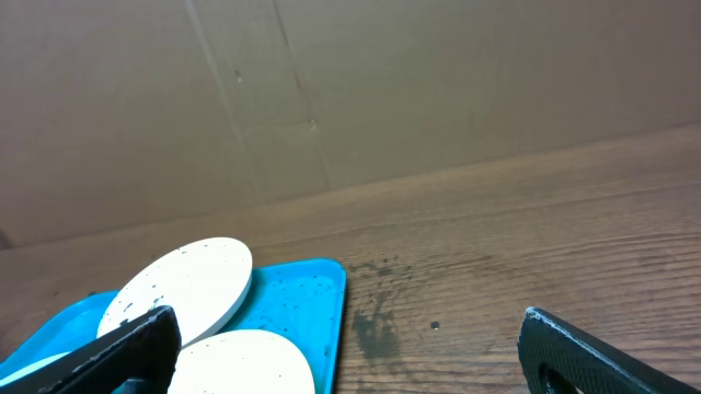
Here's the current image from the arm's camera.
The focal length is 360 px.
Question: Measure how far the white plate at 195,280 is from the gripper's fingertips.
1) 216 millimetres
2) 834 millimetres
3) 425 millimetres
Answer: 3

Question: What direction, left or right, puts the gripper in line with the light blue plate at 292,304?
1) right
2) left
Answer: 2

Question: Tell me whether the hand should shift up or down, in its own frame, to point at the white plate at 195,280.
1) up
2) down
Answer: 2

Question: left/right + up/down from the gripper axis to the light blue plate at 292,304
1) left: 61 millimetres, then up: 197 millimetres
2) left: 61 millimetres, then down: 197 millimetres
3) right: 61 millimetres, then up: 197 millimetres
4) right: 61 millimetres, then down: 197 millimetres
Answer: 2

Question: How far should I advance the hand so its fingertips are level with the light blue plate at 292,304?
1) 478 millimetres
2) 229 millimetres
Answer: 2

